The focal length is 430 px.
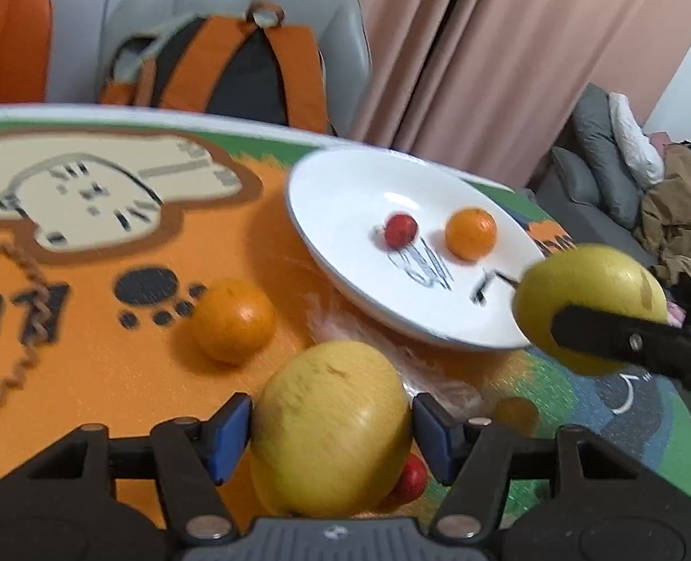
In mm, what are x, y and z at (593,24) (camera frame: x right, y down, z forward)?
(1107, -1153, 1412)

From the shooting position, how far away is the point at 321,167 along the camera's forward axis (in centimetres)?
30.3

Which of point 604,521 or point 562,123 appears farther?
point 562,123

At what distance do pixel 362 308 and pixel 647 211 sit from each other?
2.050m

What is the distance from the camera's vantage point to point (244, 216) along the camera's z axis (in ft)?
0.958

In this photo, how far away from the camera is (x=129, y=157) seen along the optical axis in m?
0.302

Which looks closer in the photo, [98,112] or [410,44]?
[98,112]

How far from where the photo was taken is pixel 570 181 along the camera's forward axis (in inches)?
70.67

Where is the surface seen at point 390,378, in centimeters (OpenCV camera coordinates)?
(1.4, 3.1, 13.4)

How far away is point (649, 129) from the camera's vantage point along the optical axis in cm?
198.1

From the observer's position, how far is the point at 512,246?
1.094 ft

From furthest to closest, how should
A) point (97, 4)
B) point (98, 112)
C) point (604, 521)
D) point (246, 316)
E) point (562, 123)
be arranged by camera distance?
1. point (562, 123)
2. point (97, 4)
3. point (98, 112)
4. point (246, 316)
5. point (604, 521)

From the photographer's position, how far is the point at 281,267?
0.267 metres

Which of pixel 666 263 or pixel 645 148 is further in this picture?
pixel 645 148

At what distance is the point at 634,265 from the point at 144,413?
0.233m

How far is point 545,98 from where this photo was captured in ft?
5.508

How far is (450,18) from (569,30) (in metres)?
0.584

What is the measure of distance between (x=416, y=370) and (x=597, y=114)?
2.181 meters

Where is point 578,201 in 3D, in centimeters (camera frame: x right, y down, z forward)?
(109.8, -38.3, 178.0)

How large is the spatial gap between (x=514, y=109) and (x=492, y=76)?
0.227 metres

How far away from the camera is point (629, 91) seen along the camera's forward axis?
1.761 metres

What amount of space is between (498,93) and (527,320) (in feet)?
5.639

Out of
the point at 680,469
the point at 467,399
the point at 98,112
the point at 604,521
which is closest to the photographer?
the point at 604,521
